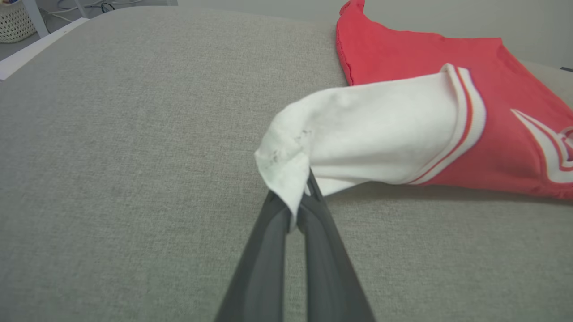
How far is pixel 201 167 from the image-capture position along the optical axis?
0.164 m

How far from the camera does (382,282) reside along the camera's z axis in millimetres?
137

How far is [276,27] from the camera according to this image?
31.4 cm

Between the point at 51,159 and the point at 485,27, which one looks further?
the point at 485,27

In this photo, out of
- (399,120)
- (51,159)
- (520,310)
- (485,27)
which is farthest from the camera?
(485,27)

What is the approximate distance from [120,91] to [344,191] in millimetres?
223

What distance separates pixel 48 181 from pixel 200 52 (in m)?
0.185

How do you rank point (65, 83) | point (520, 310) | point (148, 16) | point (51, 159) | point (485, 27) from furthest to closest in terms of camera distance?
point (485, 27) → point (148, 16) → point (65, 83) → point (51, 159) → point (520, 310)

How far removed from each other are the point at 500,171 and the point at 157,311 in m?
0.234

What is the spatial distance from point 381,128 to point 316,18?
56.6 centimetres

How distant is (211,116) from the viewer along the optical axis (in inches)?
7.55

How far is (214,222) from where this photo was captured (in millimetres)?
144

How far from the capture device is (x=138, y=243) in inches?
5.20

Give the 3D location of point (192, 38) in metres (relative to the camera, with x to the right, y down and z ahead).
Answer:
(-0.116, -0.144, 0.270)

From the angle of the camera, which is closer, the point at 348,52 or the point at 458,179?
the point at 458,179

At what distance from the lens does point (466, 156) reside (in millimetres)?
129

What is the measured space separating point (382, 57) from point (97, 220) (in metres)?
0.331

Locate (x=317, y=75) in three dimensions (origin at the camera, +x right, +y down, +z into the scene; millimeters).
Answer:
(35, -88, 243)

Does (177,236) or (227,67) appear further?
(227,67)

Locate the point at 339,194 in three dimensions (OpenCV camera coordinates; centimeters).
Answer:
(4.0, 3.1, 16.2)

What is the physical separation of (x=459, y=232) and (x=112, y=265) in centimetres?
23.4

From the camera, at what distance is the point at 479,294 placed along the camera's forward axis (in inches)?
5.44

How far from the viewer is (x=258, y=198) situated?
0.508 feet
